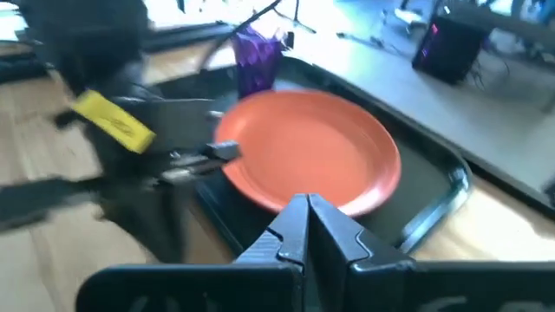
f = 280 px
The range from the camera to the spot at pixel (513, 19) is 2.325 metres.
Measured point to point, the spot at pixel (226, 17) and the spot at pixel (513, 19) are 2.709 metres apart.
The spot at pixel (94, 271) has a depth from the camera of 0.271 metres.
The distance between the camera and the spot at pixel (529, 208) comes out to 0.383 metres.
